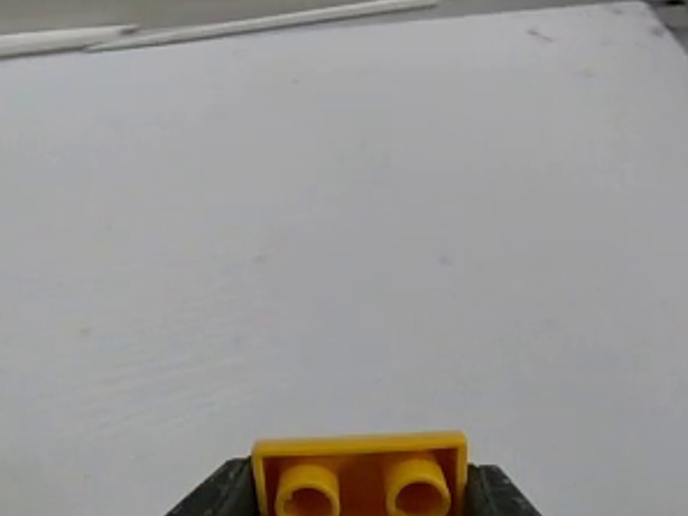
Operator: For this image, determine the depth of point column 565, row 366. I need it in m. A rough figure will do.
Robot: The depth is 0.43 m.
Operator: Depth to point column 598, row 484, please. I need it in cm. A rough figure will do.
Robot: I'd estimate 39 cm.
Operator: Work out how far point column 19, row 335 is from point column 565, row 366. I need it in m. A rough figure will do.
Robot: Best guess: 0.24 m.
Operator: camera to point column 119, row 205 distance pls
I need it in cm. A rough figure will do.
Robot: I'd say 43 cm.
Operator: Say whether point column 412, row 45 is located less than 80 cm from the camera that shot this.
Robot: Yep.
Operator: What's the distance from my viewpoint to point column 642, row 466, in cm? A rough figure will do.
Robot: It's 40 cm away.
